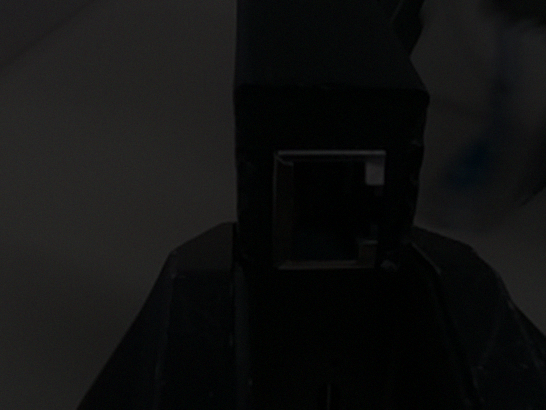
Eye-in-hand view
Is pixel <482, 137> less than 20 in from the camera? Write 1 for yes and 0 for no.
1
